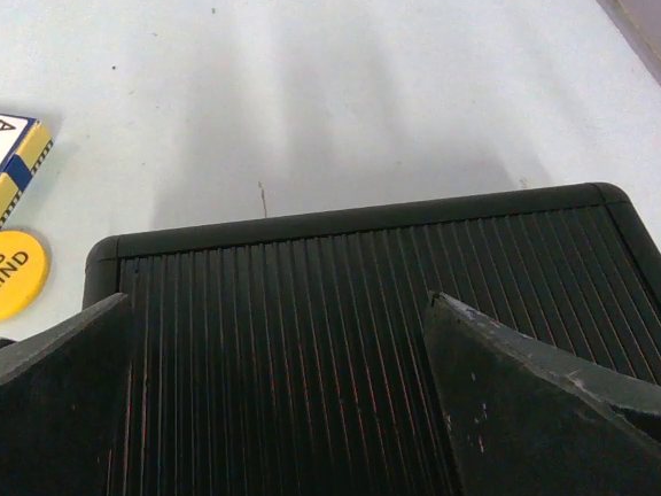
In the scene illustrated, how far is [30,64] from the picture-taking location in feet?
1.047

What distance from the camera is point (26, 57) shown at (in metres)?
0.323

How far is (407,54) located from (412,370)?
0.792 ft

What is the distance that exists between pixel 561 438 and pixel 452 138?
9.20 inches

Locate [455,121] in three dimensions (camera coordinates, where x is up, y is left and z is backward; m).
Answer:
(0.075, -0.073, -0.300)

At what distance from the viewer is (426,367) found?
0.156 m

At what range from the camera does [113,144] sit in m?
0.284

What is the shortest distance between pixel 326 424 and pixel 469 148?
0.645 feet

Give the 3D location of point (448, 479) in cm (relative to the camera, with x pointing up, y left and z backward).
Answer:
(-6.4, -3.2, -14.0)

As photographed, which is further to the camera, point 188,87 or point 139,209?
point 188,87

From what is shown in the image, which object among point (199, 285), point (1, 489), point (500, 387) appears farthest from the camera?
point (199, 285)

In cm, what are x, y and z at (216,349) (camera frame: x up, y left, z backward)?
(-3.3, 3.7, -15.5)

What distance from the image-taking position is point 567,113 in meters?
0.306

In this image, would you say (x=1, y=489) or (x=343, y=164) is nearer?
(x=1, y=489)

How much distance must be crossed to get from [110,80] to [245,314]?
232mm

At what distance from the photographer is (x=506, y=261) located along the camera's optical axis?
176 mm

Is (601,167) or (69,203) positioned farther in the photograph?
(601,167)

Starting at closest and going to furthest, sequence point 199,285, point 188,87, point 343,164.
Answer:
1. point 199,285
2. point 343,164
3. point 188,87

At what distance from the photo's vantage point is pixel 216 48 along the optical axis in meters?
0.330

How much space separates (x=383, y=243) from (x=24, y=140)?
8.42 inches

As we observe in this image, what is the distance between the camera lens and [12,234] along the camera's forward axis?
245mm

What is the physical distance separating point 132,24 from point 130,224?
0.177 metres

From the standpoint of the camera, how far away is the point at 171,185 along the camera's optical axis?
0.270 metres
